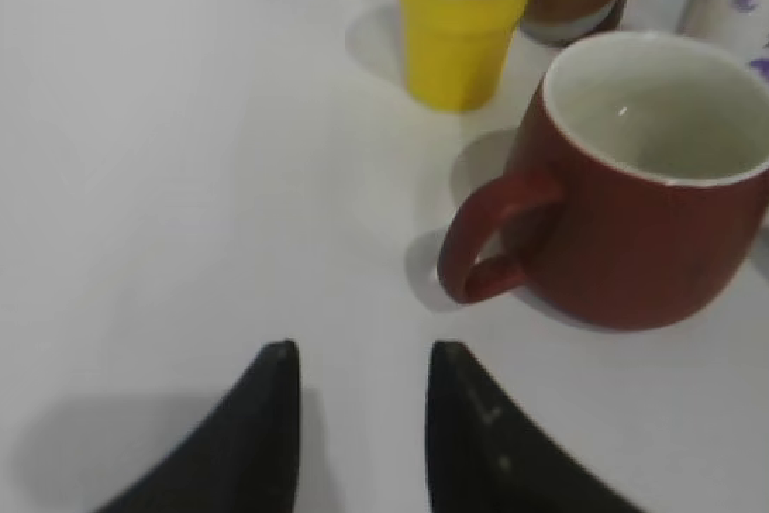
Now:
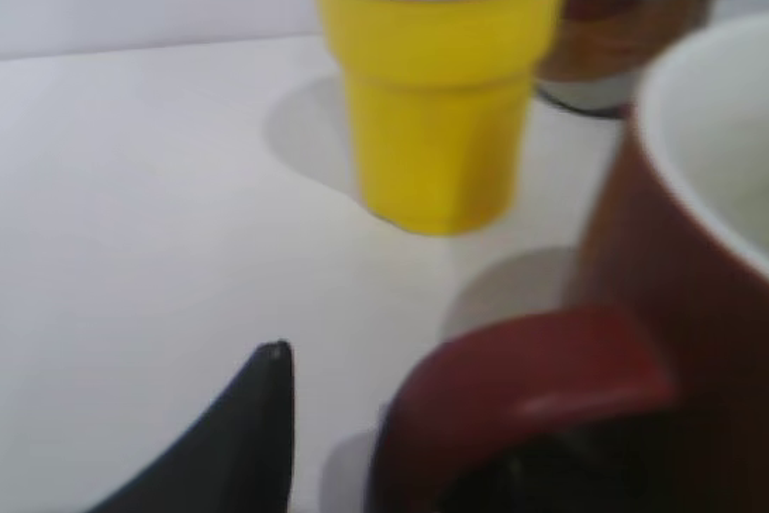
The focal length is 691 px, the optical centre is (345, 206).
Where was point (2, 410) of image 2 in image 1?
[226, 185]
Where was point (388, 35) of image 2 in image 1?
[437, 8]
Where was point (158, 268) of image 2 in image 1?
[293, 121]
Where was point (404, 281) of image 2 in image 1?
[430, 137]
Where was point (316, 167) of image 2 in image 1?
[379, 67]
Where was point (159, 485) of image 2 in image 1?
on the gripper
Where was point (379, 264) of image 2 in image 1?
[416, 127]
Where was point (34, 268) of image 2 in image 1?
[222, 116]
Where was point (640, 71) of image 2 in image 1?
[581, 22]
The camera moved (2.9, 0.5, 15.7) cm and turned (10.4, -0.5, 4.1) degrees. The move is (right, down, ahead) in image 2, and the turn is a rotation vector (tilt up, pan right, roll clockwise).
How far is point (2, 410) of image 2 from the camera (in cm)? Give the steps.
In image 1: (226, 185)
Lens distortion: small
Corrected for the turn = (226, 185) rotated by (-10.4, 0.5, -4.1) degrees = (234, 320)
Parallax in x = 234 - 2 = 232 px
Pixels from centre = 234 - 345 = -111 px
Depth = (focal length * move right - pixels from centre * move ahead) / parallax = (691 * 2.9 - (-111) * 15.7) / 232 = (2003.9 - (-1742.7)) / 232 = 3746.6 / 232 = 16.1 cm
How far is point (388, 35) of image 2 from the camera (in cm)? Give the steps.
In image 1: (437, 8)
Lens distortion: small
Corrected for the turn = (437, 8) rotated by (-10.4, 0.5, -4.1) degrees = (430, 132)
Parallax in y = 132 - 35 = 97 px
Pixels from centre = 132 - 206 = -74 px
Depth = (focal length * move down - pixels from centre * move ahead) / parallax = (691 * 0.5 - (-74) * 15.7) / 97 = (345.5 - (-1161.8)) / 97 = 1507.3 / 97 = 15.5 cm
